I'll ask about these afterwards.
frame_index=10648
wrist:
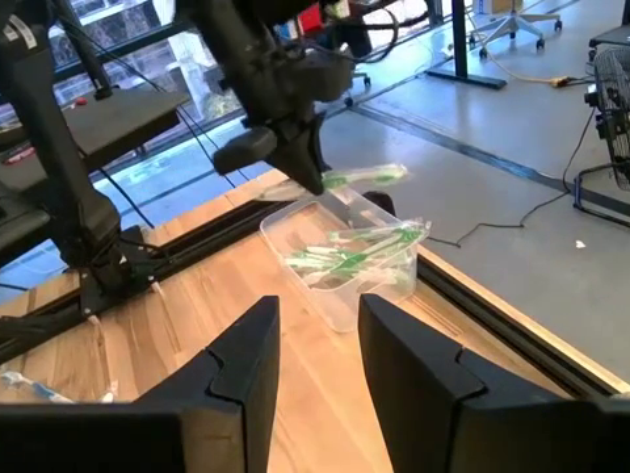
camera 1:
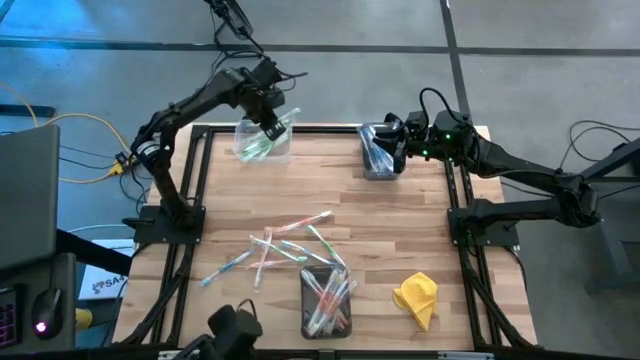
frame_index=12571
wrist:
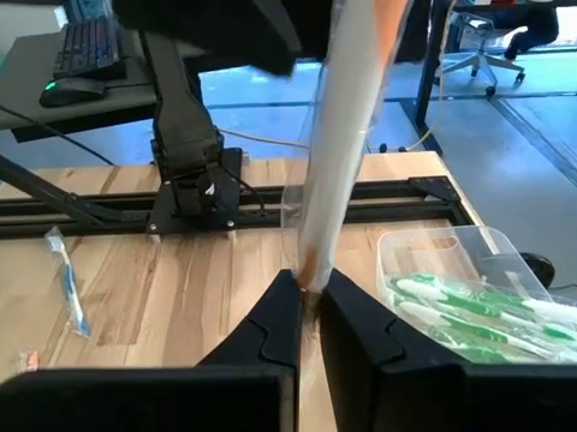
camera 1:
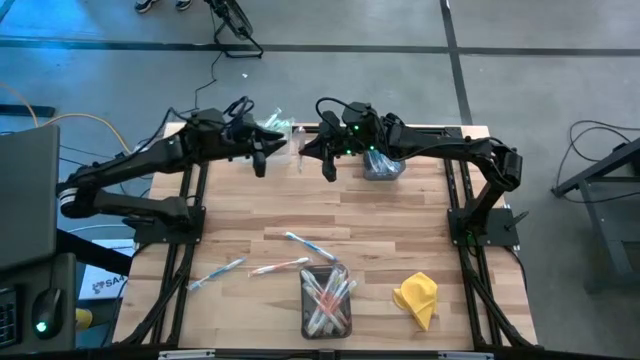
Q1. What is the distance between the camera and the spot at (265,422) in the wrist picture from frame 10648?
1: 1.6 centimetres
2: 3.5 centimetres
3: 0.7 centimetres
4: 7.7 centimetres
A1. 4

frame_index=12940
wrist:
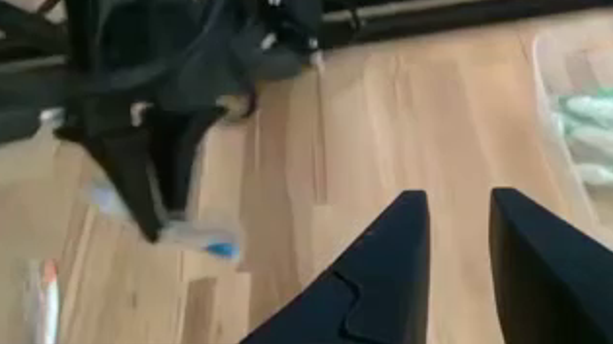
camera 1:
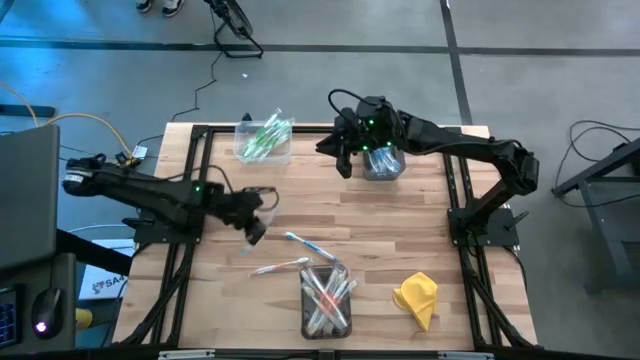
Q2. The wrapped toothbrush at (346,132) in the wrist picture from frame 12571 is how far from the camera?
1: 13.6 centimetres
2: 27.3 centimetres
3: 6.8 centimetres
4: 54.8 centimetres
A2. 3

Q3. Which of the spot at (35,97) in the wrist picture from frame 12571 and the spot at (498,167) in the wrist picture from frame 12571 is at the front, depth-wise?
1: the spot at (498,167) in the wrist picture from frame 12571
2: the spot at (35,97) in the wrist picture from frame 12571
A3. 2

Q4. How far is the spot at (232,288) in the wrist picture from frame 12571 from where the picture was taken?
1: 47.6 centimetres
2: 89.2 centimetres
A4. 1

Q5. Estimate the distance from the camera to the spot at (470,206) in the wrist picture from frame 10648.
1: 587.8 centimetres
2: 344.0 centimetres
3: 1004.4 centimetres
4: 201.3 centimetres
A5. 4

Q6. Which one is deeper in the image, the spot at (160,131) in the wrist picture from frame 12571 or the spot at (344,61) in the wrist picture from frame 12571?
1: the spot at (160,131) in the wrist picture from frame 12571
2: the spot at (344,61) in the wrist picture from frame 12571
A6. 1

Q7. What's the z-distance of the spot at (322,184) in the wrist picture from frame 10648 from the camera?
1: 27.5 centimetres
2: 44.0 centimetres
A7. 2

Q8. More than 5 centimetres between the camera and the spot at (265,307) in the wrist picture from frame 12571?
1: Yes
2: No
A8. 1

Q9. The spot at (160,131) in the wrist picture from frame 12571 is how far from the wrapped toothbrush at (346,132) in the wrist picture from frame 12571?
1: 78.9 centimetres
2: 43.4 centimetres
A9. 2

